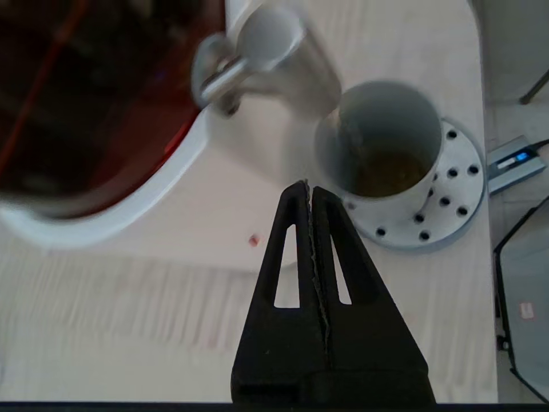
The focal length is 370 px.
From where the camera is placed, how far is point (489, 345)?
304 mm

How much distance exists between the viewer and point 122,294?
0.478 m

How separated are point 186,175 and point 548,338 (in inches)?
31.61

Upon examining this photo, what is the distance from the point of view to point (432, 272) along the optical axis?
333 millimetres

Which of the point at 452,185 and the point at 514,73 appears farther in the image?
the point at 514,73

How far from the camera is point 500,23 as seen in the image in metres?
1.063

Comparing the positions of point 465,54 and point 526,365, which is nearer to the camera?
point 465,54

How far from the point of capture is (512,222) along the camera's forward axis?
37.17 inches

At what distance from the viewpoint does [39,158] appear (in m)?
0.149

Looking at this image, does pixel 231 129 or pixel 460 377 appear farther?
pixel 460 377

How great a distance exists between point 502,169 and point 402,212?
844mm

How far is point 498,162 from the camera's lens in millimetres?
948

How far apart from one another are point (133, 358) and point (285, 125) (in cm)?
36.7

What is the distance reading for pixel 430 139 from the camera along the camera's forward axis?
9.03 inches

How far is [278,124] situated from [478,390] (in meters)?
0.268

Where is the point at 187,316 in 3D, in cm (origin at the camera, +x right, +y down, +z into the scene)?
(-10.1, 12.9, 43.0)

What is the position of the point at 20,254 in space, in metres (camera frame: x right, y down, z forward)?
(-0.407, 0.077, 0.587)
